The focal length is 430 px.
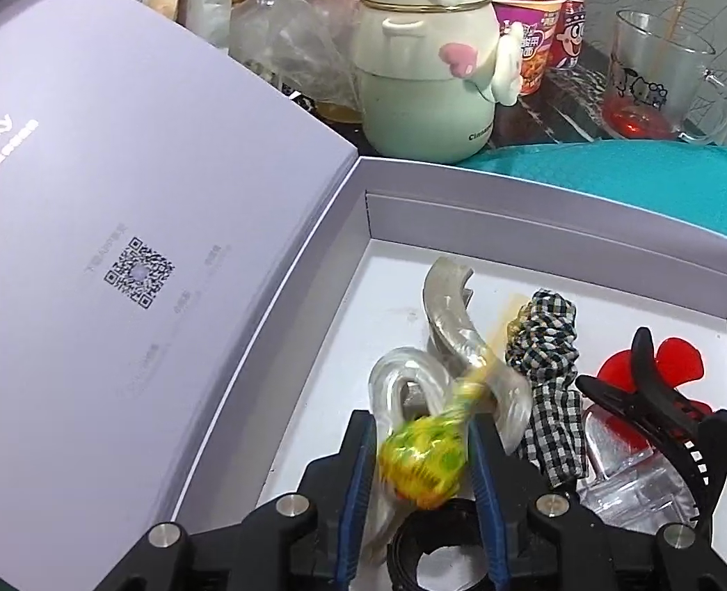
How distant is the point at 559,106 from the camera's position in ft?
1.127

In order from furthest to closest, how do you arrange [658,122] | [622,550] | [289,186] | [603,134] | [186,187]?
[603,134], [658,122], [289,186], [186,187], [622,550]

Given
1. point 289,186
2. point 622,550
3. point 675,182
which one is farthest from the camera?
point 675,182

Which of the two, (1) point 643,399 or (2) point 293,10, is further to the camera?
(2) point 293,10

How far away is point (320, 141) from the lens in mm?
187

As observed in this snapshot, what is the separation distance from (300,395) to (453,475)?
8.9cm

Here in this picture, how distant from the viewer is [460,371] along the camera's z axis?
0.154 m

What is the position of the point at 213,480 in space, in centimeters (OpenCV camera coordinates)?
(-5.2, 6.1, 12.9)

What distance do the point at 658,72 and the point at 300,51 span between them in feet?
0.844

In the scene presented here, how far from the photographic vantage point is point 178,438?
0.118 metres

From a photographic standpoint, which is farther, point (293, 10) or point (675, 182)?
point (675, 182)

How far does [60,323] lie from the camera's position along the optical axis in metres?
0.109

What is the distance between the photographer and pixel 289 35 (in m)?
0.233

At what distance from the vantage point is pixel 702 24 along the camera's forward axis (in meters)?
0.410

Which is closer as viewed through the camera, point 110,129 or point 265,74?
point 110,129

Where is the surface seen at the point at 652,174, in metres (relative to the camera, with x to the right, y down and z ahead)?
(0.202, -0.090, 0.244)

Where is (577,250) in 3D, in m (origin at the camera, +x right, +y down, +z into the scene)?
(0.105, -0.023, 0.191)

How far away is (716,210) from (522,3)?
8.69 inches

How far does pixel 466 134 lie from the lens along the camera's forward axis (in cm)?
26.1

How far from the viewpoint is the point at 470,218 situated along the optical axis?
0.666ft

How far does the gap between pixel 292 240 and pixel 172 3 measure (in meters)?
0.209

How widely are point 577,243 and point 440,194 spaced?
0.236 ft

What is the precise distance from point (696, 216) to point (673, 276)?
0.309 feet
